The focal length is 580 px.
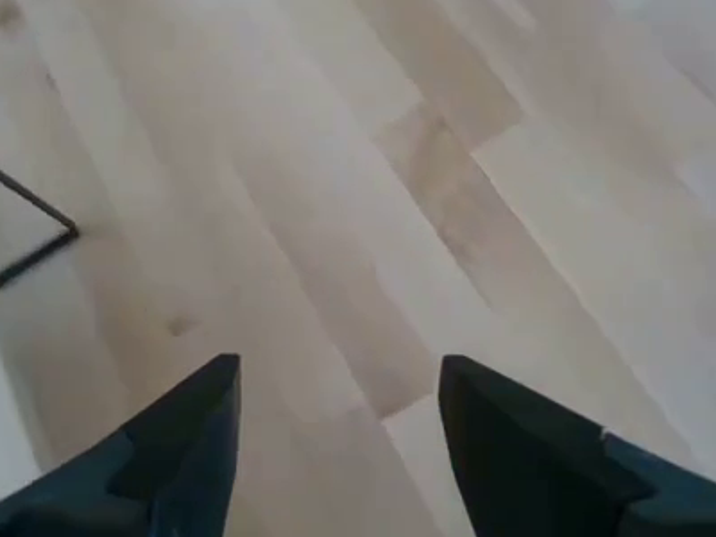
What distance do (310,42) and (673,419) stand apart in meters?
0.346

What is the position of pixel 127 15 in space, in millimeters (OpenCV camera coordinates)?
(-193, -213, 465)

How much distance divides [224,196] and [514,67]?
8.67 inches

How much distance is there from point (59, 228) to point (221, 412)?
397 millimetres

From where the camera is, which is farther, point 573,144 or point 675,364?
point 573,144

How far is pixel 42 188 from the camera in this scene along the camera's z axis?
1.398 ft

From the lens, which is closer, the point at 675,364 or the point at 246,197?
the point at 675,364

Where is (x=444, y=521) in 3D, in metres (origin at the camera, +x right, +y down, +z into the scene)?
(0.049, 0.145, 0.333)

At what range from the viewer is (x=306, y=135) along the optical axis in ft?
1.362

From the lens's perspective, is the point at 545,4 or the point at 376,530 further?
the point at 545,4

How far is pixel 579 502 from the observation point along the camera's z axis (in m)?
0.067

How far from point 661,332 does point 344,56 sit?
279 mm

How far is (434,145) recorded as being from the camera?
1.321 ft

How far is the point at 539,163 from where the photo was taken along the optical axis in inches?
15.42

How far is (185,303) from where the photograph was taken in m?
0.387

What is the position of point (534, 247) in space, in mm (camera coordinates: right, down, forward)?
(108, -13, 376)

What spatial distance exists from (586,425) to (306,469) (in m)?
0.296

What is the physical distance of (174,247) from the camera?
1.313ft

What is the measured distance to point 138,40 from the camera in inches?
17.97

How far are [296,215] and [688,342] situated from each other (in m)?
0.248

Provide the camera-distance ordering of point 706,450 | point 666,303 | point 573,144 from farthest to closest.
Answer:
1. point 573,144
2. point 666,303
3. point 706,450

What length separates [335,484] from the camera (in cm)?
34.4

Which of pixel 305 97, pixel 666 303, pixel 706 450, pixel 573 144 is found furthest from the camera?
pixel 305 97
